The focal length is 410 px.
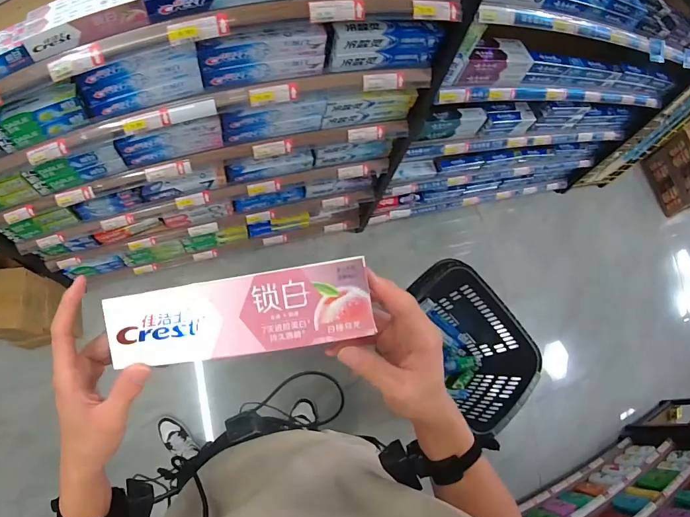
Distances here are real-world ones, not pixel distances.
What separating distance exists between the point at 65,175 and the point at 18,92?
286 mm

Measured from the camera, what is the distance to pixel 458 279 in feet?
4.281

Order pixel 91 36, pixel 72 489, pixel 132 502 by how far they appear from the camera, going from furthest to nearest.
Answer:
pixel 91 36 → pixel 132 502 → pixel 72 489

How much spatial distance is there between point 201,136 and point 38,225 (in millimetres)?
554

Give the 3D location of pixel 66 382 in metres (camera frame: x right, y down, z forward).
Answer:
(-0.215, 0.098, 0.255)

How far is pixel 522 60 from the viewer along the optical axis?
2.882 ft

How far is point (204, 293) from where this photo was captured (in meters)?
0.280

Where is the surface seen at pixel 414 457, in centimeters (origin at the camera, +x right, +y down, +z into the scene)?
(8.2, 21.0, 39.9)

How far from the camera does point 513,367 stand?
4.233ft

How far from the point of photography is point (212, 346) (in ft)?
0.911

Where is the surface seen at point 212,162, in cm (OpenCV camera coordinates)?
(-33.0, -24.9, 98.2)

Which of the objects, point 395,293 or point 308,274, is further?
point 395,293

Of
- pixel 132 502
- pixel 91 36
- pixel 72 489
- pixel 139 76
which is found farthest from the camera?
pixel 139 76

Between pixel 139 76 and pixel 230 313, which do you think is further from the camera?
pixel 139 76

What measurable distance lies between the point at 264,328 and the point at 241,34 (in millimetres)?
559

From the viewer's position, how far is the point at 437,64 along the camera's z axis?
803 mm

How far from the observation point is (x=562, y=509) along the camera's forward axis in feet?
3.922

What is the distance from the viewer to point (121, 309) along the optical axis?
0.272 m

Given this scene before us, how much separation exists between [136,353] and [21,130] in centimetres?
61.9

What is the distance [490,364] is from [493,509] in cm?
114.1

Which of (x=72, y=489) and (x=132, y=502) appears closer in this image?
(x=72, y=489)

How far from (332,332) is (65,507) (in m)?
0.302

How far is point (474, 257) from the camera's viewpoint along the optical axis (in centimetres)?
180.2
